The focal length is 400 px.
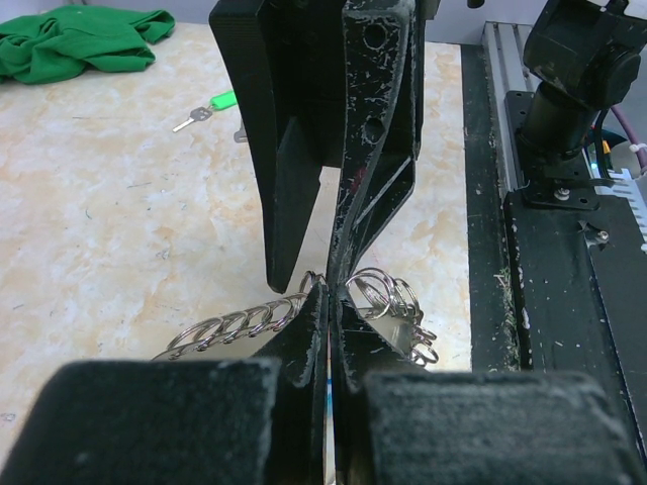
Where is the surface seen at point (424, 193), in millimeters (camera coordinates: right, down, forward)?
(96, -50, 396)

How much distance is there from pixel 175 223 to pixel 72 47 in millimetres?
331

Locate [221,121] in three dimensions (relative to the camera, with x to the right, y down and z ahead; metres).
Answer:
(-0.128, -0.145, 0.471)

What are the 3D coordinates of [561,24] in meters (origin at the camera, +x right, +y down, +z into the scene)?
(0.195, -0.183, 0.327)

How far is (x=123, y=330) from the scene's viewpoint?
0.304 m

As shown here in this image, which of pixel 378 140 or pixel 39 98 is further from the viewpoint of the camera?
pixel 39 98

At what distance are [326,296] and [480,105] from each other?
0.477 m

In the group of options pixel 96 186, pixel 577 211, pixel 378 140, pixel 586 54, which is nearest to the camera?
pixel 378 140

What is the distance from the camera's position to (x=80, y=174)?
415 millimetres

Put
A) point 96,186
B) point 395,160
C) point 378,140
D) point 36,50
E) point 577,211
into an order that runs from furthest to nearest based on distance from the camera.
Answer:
point 36,50 > point 96,186 > point 577,211 > point 395,160 > point 378,140

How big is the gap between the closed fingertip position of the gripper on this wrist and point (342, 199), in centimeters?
3.9

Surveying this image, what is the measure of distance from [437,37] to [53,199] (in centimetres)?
60.1

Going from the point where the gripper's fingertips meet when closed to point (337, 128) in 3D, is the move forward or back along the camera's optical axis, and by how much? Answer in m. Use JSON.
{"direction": "forward", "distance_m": 0.044}

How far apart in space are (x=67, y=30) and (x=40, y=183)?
0.239m

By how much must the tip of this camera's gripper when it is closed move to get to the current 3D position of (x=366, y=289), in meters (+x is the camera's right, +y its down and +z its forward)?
(0.029, 0.018, 0.166)

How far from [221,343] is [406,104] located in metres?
0.217

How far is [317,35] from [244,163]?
288mm

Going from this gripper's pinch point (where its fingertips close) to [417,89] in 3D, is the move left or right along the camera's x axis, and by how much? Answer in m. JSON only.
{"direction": "right", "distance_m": 0.036}

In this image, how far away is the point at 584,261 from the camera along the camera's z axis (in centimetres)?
33.8

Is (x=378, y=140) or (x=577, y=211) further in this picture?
(x=577, y=211)

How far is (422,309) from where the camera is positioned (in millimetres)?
315

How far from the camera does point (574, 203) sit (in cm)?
37.3

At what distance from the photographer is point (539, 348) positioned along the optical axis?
293 mm

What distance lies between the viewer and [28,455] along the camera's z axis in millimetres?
30

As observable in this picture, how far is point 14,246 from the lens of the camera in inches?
14.00

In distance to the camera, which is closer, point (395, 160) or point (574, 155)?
point (395, 160)

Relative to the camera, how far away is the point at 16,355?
292 millimetres
